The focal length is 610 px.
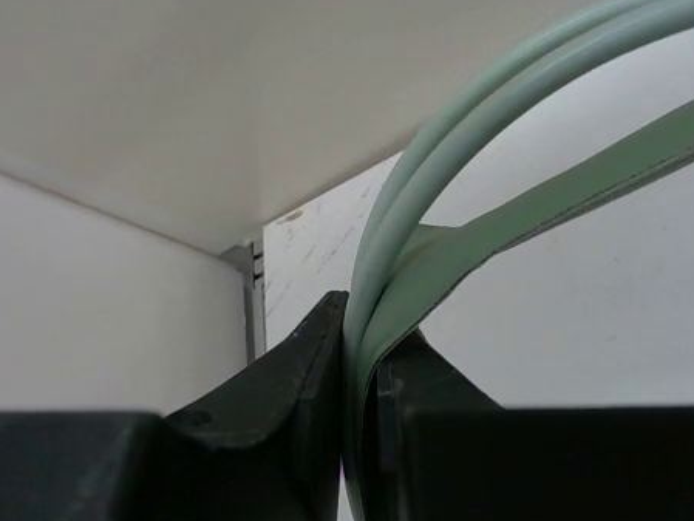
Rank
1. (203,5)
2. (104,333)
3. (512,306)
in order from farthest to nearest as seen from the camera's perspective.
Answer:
(104,333) → (512,306) → (203,5)

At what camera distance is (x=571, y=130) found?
54.0cm

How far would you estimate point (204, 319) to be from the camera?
0.82m

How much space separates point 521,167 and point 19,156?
512 millimetres

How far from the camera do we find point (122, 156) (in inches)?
26.05

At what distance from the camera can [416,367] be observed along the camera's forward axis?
0.309 feet

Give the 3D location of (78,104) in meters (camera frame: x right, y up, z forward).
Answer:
(-0.253, 0.148, 0.586)

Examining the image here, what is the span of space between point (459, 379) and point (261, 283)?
71.9 cm

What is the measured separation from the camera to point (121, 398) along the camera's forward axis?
0.69 metres

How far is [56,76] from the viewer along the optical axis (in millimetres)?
553

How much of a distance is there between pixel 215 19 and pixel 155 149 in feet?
0.62

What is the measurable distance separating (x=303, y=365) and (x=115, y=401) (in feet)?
2.12

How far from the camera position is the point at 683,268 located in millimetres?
442

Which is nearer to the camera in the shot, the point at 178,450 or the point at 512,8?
the point at 178,450

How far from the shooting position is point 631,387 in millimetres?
446

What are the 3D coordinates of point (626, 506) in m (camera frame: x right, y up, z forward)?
(0.014, -0.012, 0.030)

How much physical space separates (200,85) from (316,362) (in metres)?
0.53

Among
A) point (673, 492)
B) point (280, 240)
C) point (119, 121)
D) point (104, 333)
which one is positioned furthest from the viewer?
point (280, 240)

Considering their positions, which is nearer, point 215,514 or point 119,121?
point 215,514

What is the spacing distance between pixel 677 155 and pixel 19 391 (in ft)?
2.13

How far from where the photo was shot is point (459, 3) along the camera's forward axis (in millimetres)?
513

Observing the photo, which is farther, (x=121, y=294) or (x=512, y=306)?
(x=121, y=294)

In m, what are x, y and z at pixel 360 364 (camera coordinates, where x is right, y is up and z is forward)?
(0.003, -0.018, 0.108)
